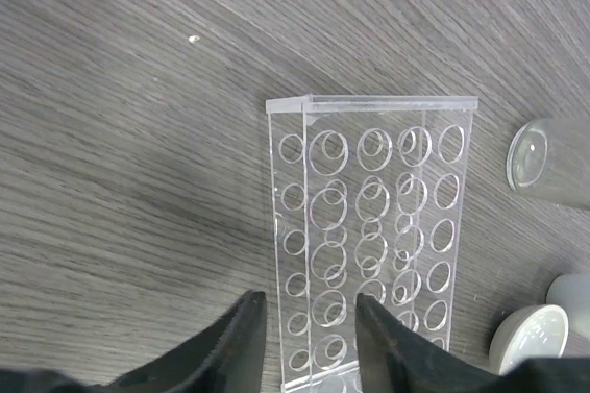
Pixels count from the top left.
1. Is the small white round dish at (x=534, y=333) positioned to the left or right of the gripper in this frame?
right
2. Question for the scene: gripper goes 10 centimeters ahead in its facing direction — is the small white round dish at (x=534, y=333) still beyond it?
no
